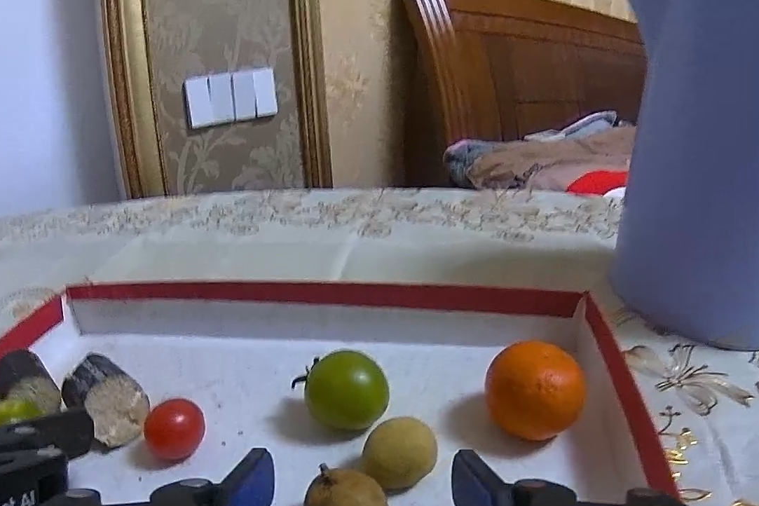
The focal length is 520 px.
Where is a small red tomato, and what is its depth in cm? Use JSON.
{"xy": [176, 424], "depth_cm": 20.8}
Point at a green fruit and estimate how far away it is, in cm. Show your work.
Pixel: (347, 389)
Opposite edges: (316, 419), (374, 361)
Span in the image = sqrt((374 - 316)^2 + (419 - 361)^2) = 82 px
True span: about 3.4 cm
Depth = focal length * true span / span in the image = 520 * 3.4 / 82 = 21.6 cm
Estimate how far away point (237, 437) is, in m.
0.228
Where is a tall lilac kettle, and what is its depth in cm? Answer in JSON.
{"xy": [725, 218], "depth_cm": 24.6}
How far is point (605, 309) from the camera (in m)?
0.314
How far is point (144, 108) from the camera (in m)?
0.786
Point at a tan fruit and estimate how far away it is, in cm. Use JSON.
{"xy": [343, 502], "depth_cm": 16.5}
